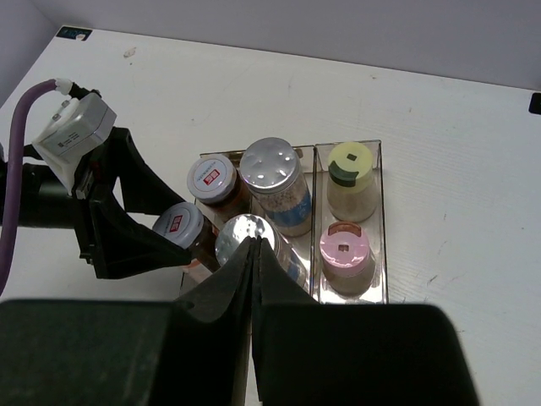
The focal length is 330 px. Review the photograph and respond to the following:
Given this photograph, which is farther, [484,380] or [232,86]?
[232,86]

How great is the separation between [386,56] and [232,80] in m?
0.257

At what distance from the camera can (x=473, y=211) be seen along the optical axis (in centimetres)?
39.7

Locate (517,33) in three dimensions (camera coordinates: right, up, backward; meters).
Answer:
(0.287, 0.203, -0.382)

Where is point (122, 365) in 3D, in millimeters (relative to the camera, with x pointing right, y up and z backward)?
(-14, -14, -30)

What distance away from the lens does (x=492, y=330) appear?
0.348m

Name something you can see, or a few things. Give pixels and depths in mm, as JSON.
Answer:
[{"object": "yellow-green-capped bottle", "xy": [351, 162], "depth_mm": 343}, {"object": "pink-capped bottle", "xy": [345, 247], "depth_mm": 310}]

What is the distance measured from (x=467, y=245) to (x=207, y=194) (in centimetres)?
31.1

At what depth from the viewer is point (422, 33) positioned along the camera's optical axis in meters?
0.431

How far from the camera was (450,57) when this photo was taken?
44.4 cm

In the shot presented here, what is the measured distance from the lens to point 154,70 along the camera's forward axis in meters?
0.649

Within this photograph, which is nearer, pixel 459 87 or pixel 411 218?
pixel 411 218

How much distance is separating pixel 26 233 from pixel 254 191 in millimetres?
489

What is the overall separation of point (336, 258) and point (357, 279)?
4.8 centimetres

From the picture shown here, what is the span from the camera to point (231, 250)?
0.292 m

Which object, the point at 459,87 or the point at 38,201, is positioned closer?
the point at 38,201

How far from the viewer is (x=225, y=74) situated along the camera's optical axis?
59.2cm

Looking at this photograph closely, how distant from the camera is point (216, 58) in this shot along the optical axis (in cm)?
61.4
